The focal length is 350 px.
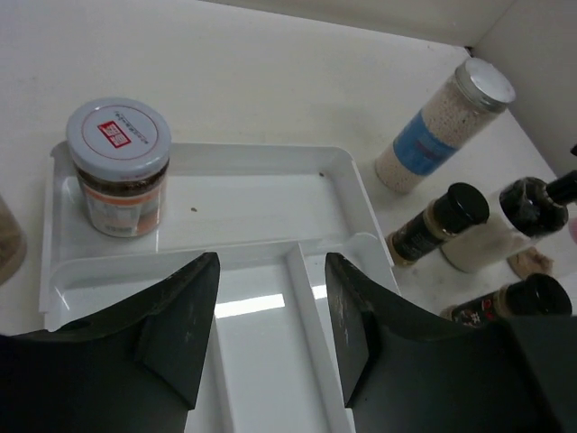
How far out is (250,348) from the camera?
0.276 m

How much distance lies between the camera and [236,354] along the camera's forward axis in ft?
0.888

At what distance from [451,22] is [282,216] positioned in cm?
59.6

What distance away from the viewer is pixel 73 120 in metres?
0.214

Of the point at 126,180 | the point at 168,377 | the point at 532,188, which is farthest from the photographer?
the point at 532,188

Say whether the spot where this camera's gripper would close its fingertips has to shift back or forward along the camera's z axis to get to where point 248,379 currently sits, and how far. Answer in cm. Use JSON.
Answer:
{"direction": "forward", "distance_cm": 11.6}

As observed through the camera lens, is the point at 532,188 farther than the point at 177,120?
No

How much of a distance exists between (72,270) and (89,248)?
0.038 meters

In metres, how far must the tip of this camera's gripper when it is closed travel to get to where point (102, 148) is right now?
0.136

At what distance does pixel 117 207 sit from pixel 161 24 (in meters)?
0.303

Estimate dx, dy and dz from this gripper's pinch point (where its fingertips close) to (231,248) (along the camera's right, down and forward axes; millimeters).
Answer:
(-36, 5, 131)

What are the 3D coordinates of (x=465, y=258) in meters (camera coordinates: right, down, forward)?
(0.200, 0.040, 0.380)

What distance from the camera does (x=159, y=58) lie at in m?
0.402

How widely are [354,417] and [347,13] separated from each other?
2.141 feet

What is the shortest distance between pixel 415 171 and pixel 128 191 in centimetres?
29.8

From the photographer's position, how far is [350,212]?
1.196 ft

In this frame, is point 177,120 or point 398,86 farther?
point 398,86

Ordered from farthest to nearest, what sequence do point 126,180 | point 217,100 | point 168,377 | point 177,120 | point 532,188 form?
point 217,100
point 177,120
point 532,188
point 126,180
point 168,377

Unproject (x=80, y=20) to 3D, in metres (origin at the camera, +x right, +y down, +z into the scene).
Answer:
(-0.226, -0.226, 0.391)

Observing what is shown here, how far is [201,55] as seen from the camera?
427mm

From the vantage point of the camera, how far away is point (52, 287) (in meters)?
0.225

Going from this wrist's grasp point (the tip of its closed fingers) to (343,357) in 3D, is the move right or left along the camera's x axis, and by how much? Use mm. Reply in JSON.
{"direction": "right", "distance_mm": 24}

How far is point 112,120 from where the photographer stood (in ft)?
0.733

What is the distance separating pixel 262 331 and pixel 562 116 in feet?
2.184

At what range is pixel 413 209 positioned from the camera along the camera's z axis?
1.375ft

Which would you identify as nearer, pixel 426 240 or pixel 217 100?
pixel 426 240

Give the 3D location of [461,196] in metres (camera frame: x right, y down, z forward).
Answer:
(0.151, -0.021, 0.294)
